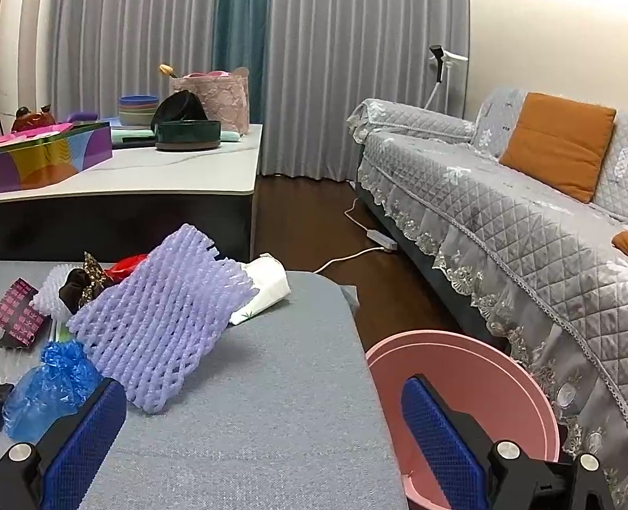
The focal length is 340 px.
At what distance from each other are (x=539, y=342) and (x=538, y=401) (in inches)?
9.84

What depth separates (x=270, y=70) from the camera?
194.9 centimetres

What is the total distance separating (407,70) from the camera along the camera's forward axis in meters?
2.04

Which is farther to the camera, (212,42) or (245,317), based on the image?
(212,42)

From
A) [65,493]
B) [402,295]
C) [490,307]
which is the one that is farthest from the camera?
[402,295]

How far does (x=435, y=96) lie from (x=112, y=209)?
2.24 m

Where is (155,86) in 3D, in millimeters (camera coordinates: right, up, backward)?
(-981, 1138, -1854)

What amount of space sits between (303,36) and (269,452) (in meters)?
2.29

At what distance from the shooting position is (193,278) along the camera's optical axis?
25.8 cm

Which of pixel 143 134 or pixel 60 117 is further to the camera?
pixel 60 117

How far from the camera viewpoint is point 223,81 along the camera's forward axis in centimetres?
82.3

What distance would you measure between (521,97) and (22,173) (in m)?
1.93

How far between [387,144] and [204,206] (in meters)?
1.18

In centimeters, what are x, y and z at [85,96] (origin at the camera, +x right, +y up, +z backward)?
(-149.4, 114.8, -175.2)

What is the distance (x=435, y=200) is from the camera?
0.96m

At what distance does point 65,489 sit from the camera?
0.158ft

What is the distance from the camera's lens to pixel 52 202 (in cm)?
34.3

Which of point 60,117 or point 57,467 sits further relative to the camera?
point 60,117

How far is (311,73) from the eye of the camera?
1993 millimetres

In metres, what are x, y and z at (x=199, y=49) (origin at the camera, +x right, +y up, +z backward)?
(-0.669, 1.339, -1.797)

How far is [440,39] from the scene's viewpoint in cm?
194.5

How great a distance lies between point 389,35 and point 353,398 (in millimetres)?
2379

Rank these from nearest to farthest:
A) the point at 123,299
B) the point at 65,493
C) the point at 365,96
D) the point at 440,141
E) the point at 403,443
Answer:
the point at 65,493, the point at 123,299, the point at 403,443, the point at 440,141, the point at 365,96
